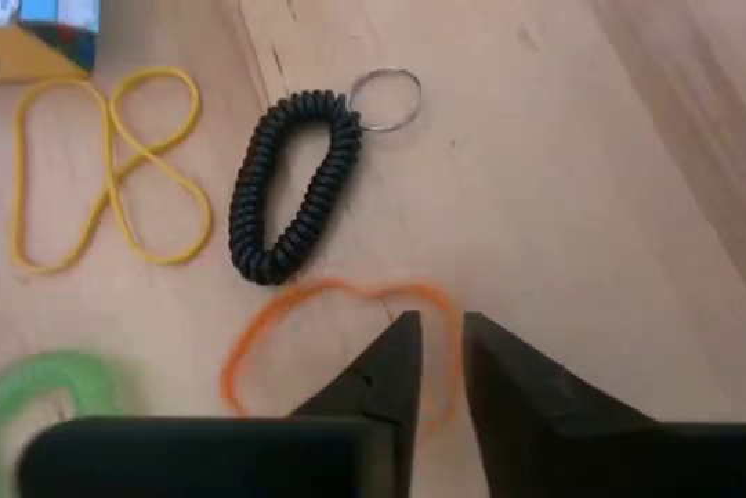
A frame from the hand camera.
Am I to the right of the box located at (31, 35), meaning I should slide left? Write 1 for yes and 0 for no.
1
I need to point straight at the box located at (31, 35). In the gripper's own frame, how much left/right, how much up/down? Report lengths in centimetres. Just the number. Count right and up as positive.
[-11.9, 6.9]
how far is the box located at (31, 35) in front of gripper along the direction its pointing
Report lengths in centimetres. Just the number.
4.6
